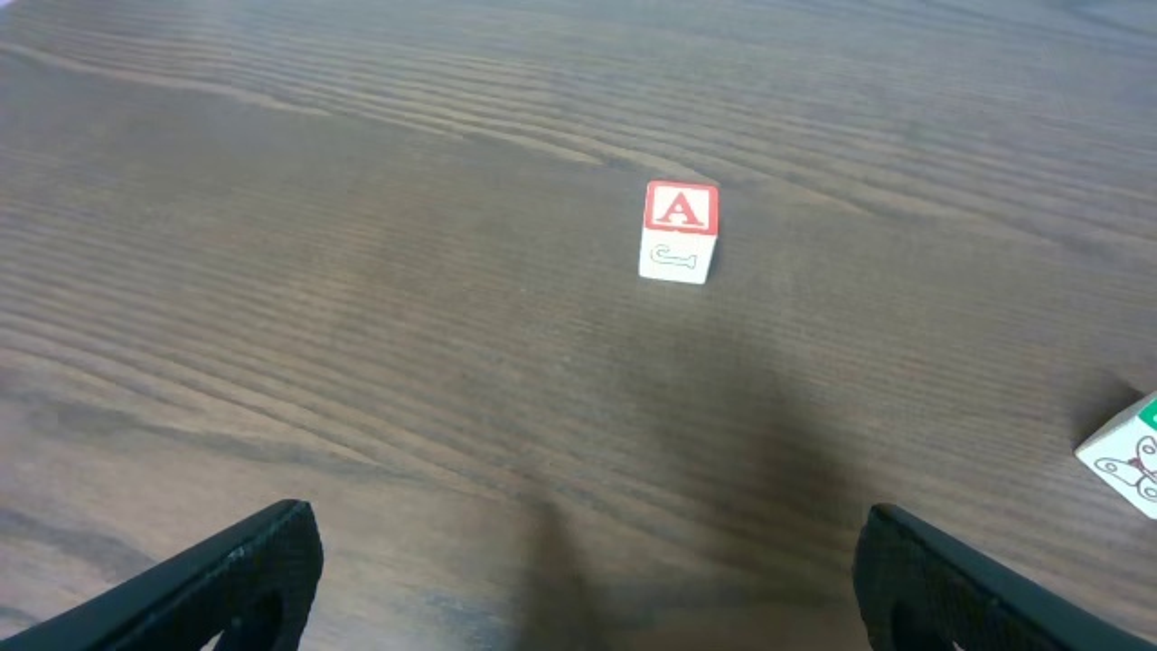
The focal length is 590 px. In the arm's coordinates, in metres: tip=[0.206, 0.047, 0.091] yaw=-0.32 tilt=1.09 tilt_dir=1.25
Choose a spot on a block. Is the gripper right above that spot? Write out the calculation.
Block: pixel (680, 216)
Spot straight below the gripper: (579, 638)
Offset right in the image ≈ 0.041 m
Offset up in the image ≈ 0.150 m
Image right, in the arm's axes = (cos(yaw), sin(yaw)) = (cos(-0.32), sin(-0.32)) = (0.949, -0.315)
Image up, in the arm's axes = (-sin(yaw), cos(yaw)) = (0.315, 0.949)
Move = offset right × image right + offset up × image up = 0.041 × (0.949, -0.315) + 0.150 × (0.315, 0.949) = (0.086, 0.129) m
New position = tip + move = (0.206, 0.047) + (0.086, 0.129) = (0.292, 0.176) m
Distance to move = √(0.086² + 0.129²) = 0.155 m
Lined up (within 0.02 m)? 0.155 ≥ 0.02, so no
